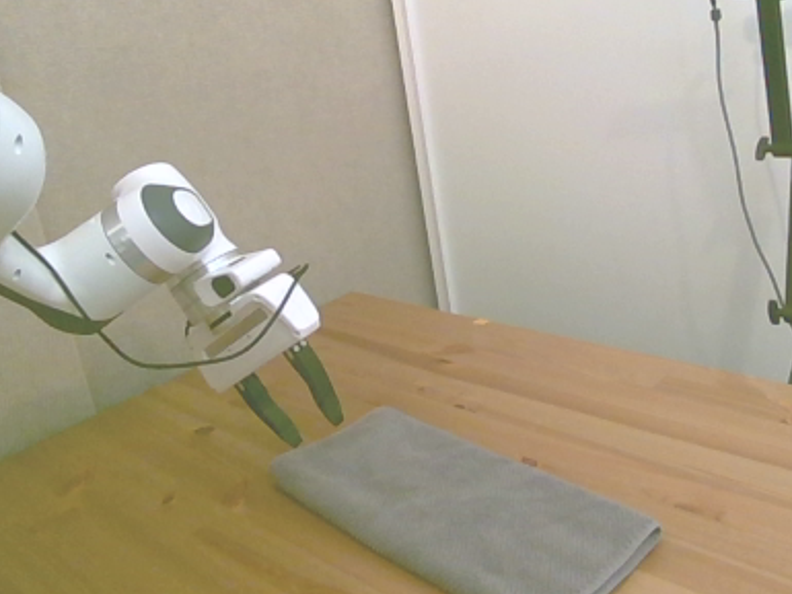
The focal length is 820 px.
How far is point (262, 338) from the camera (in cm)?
87.9
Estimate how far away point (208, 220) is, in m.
0.85
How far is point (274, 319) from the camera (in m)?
0.86
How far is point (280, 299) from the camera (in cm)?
84.8
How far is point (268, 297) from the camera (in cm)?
84.3
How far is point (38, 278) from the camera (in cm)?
74.9
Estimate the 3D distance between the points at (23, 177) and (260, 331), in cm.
33.0
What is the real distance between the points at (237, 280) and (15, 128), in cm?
29.5
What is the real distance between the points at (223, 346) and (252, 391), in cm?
6.2
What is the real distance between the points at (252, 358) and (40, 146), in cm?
36.0
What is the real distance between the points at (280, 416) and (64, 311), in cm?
27.1
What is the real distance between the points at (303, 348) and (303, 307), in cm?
5.0
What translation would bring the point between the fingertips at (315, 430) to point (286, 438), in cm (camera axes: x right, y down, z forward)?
-3.6, 1.4, 1.6
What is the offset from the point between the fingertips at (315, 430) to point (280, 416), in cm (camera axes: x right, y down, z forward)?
-4.5, -1.0, 2.4
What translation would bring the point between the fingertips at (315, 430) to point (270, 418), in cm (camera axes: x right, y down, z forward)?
-5.5, -0.9, 1.7
